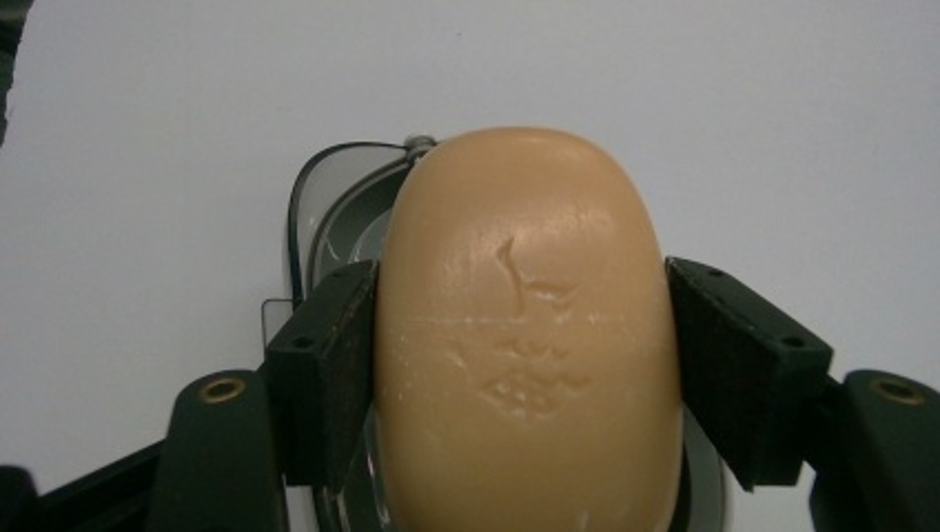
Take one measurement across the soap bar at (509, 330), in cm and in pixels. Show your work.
Physical size ~ 5.0 cm
Opposite edges: (375, 330), (672, 330)
Size in the image = 672 - 375 = 297 px
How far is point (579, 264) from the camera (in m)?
0.079
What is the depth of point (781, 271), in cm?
18.9
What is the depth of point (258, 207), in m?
0.183
